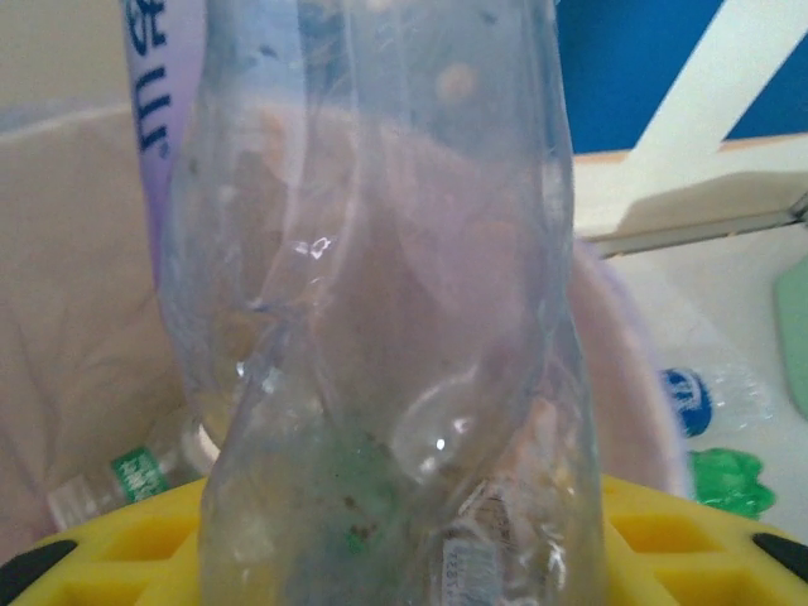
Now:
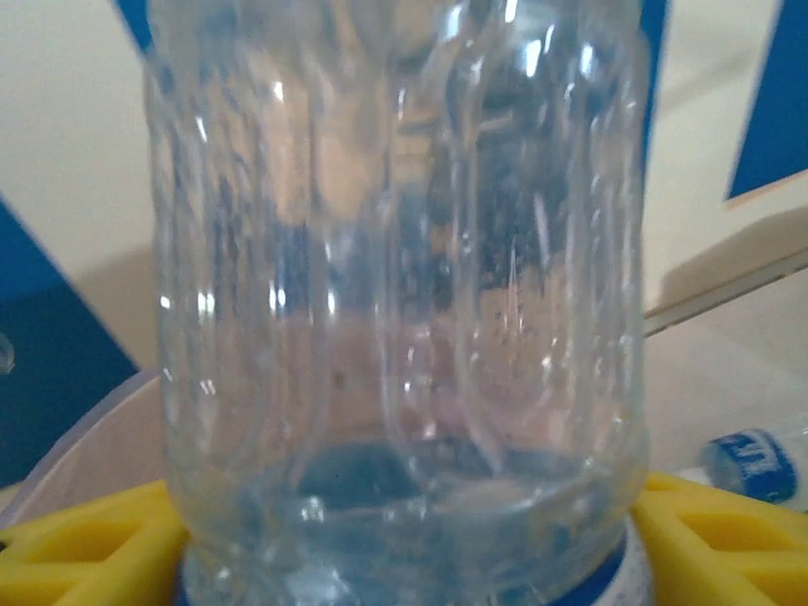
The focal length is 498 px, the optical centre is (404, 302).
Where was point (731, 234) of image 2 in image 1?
[707, 179]
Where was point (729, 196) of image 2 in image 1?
[726, 138]
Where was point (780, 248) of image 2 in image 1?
[734, 207]
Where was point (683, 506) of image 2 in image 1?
on the gripper
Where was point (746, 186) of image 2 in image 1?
[743, 132]
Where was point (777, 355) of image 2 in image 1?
[707, 306]
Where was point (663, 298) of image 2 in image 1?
[624, 225]
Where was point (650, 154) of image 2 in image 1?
[689, 60]
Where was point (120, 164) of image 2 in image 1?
out of view
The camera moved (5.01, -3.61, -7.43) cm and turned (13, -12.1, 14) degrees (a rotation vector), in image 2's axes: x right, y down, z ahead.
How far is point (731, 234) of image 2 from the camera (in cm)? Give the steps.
In image 1: (707, 179)
Lens distortion: small
Corrected for the turn = (707, 179) rotated by (-13, 12.1, -14) degrees = (821, 194)
Disparity in x = 821 - 731 = 90 px
Pixels from centre = 821 - 404 = 417 px
Depth = (focal length · move right - pixels from centre · move ahead) / disparity = (498 · 5.01 - 417 · (-7.43)) / 90 = (2494.98 - (-3098.31)) / 90 = 5593.29 / 90 = 62.1 cm
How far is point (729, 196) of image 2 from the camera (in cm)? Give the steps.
In image 1: (726, 138)
Lens distortion: small
Corrected for the turn = (726, 138) rotated by (-13, 12.1, -14) degrees = (825, 148)
Disparity in x = 825 - 729 = 96 px
Pixels from centre = 825 - 404 = 421 px
Depth = (focal length · move right - pixels from centre · move ahead) / disparity = (498 · 5.01 - 421 · (-7.43)) / 96 = (2494.98 - (-3128.03)) / 96 = 5623.01 / 96 = 58.6 cm
